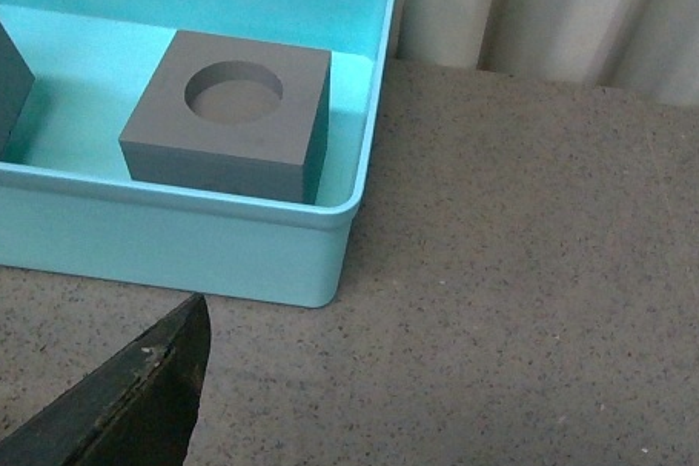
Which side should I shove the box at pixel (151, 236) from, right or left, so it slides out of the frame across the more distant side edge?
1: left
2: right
1: left
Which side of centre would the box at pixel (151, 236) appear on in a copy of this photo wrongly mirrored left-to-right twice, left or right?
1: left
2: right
1: left
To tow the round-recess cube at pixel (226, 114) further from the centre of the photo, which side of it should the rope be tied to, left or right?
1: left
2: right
1: left
